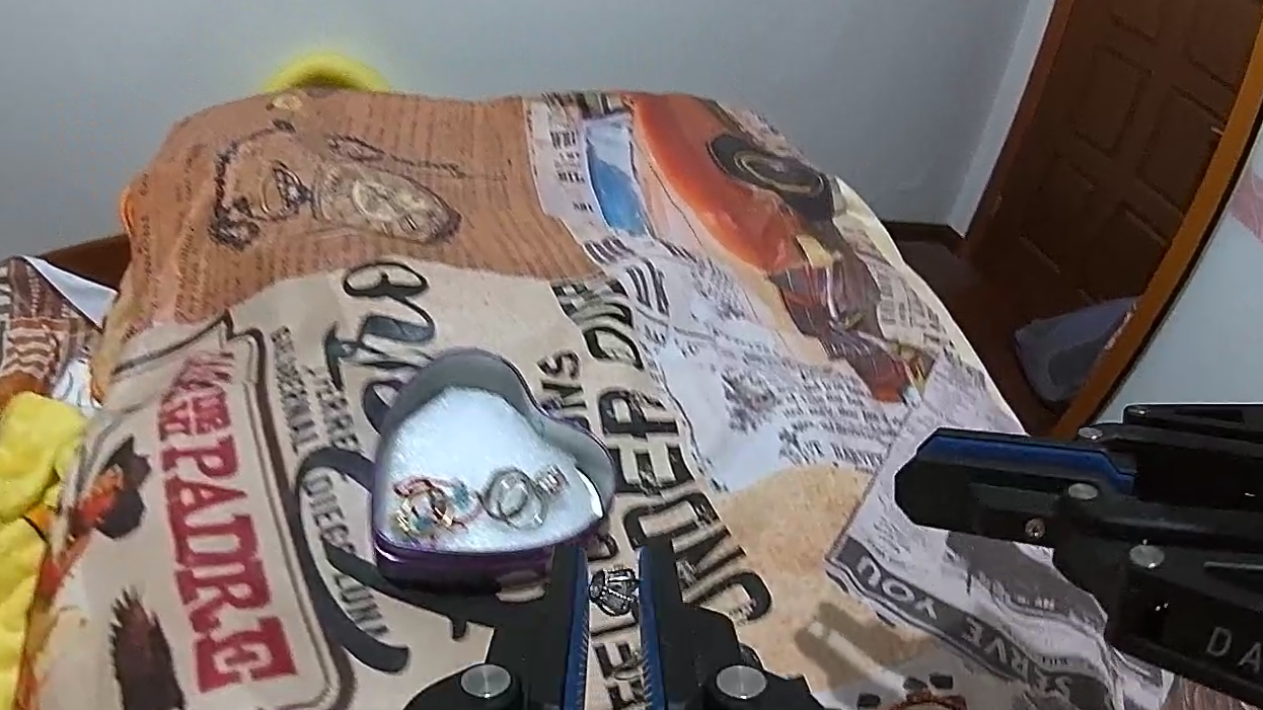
- heart-shaped tin position in the image: (464,558)
